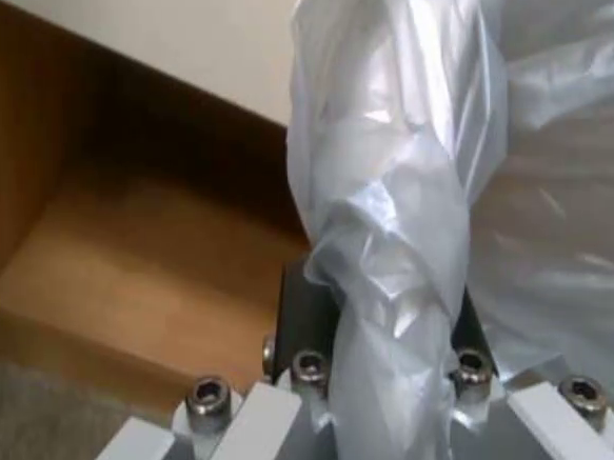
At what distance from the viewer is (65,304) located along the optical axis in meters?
0.435

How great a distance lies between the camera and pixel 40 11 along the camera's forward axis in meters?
0.291

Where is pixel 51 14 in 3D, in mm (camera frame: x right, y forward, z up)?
(-145, 292, 92)

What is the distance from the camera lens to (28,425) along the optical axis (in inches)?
17.11

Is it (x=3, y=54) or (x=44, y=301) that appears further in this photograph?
(x=44, y=301)

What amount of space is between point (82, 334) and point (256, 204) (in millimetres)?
225

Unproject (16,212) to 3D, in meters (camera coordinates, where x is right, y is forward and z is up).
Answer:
(-0.238, 0.422, 0.011)

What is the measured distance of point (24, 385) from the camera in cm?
45.1

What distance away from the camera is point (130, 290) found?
465mm

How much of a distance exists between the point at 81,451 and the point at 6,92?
0.752ft

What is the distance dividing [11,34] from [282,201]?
32.7cm

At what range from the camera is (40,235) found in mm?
465

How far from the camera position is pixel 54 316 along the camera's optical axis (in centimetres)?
42.5

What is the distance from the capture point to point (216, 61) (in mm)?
297

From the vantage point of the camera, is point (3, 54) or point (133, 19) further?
point (3, 54)

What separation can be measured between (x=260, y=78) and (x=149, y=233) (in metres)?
0.259

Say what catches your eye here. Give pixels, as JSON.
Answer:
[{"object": "garbage bag", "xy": [397, 299]}]
